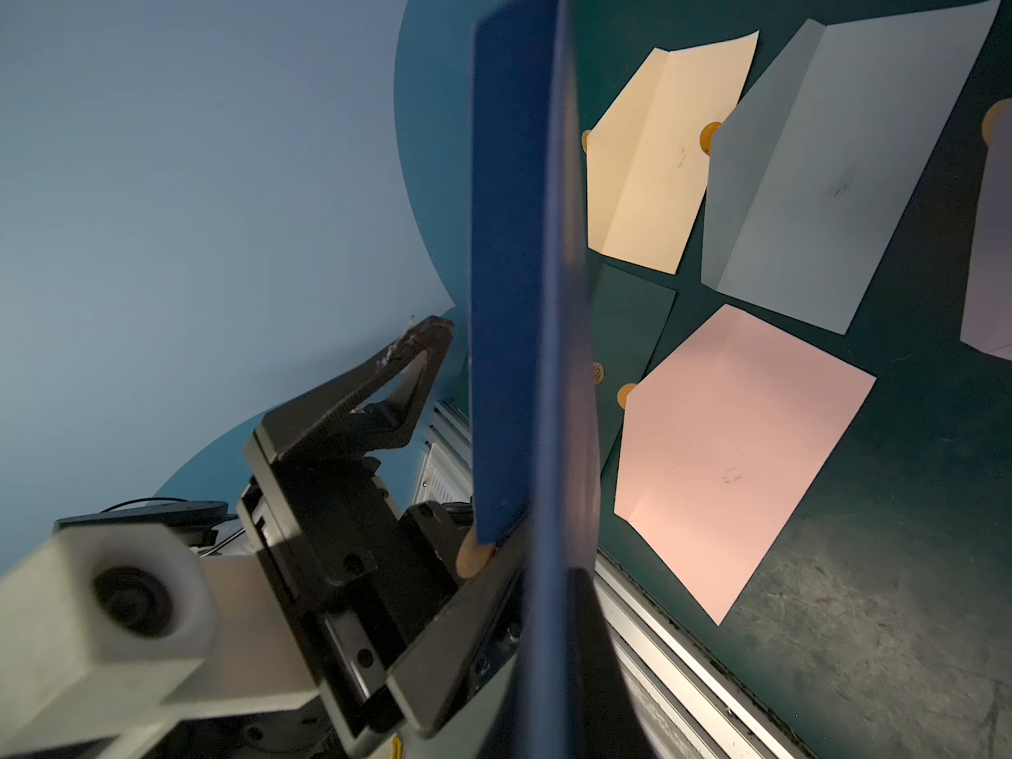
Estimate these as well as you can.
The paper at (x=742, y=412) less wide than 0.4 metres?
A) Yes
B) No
A

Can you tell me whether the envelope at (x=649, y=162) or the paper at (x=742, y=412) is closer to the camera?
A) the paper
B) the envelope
A

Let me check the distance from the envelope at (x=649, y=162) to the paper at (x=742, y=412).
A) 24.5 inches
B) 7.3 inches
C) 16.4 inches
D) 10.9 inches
D

